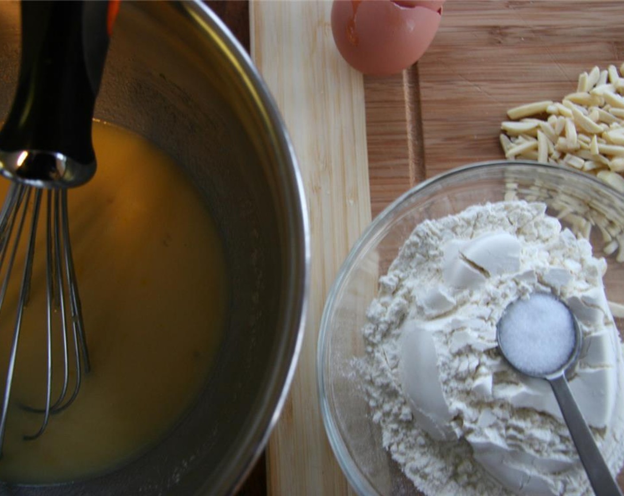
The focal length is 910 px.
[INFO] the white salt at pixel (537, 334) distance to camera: 319 millimetres
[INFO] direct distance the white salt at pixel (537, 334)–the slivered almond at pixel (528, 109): 97 millimetres
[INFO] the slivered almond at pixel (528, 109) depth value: 363 millimetres
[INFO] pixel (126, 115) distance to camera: 346 millimetres
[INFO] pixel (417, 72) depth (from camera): 369 millimetres
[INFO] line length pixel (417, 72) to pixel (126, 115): 117 millimetres
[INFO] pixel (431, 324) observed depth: 322 millimetres
